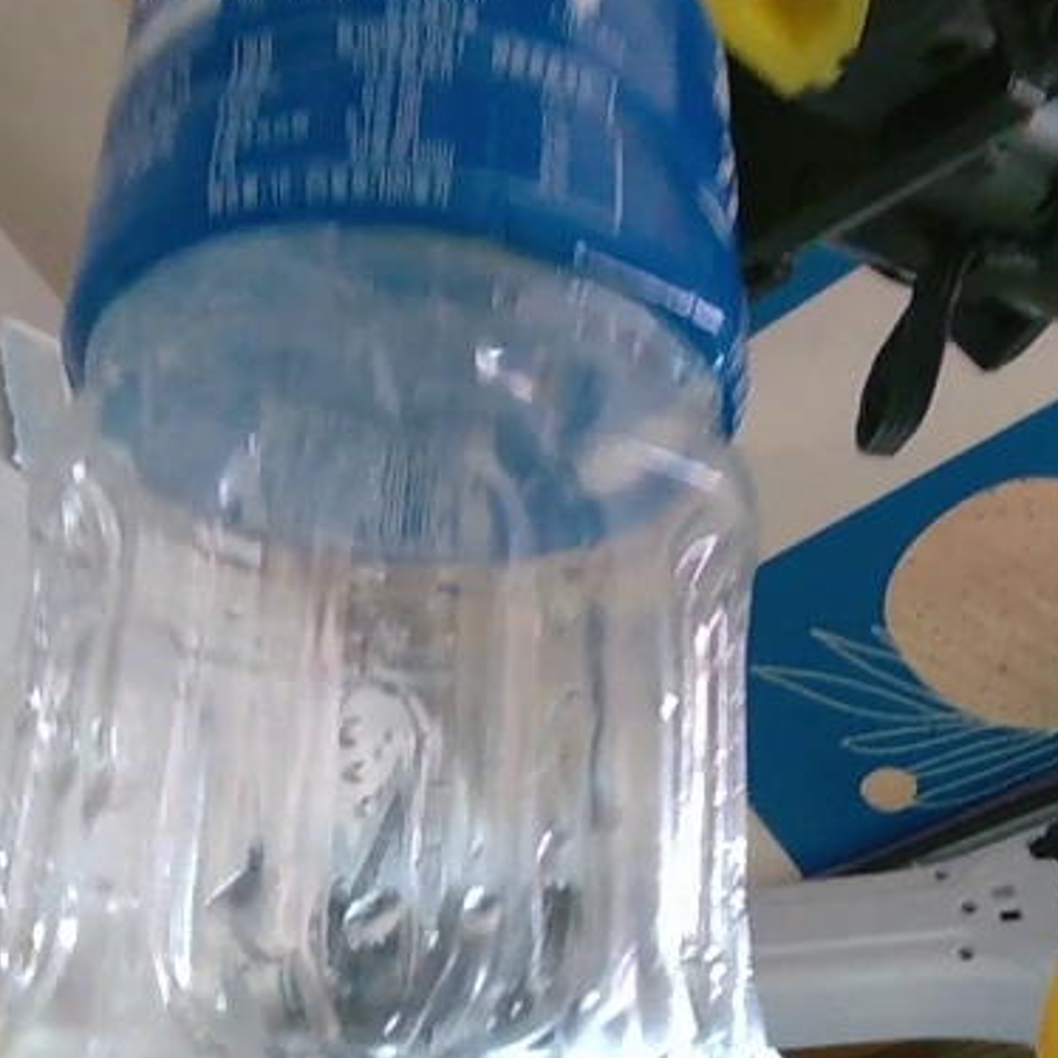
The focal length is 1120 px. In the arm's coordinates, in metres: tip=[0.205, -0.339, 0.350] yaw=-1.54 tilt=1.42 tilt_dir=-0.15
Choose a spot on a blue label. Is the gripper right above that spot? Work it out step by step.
Blue label: pixel (403, 83)
Where the gripper would land: left of the picture
Error right in the picture ≈ -0.052 m (as if seen from straight overhead; perspective puts the point's pixel right of the landing spot)
Error up in the picture ≈ 0.045 m
Picture right, in the arm's axes = (cos(yaw), sin(yaw)) = (cos(-1.54), sin(-1.54)) = (0.031, -1.000)
Picture up, in the arm's axes = (-sin(yaw), cos(yaw)) = (1.000, 0.031)
Move = error right · picture right + error up · picture up = -0.052 · (0.031, -1.000) + 0.045 · (1.000, 0.031) = (0.043, 0.053) m
New position = tip + move = (0.205, -0.339) + (0.043, 0.053) = (0.248, -0.286) m
Length of the move = √(0.043² + 0.053²) = 0.068 m
Lined up (within 0.02 m)? 0.068 ≥ 0.02, so no
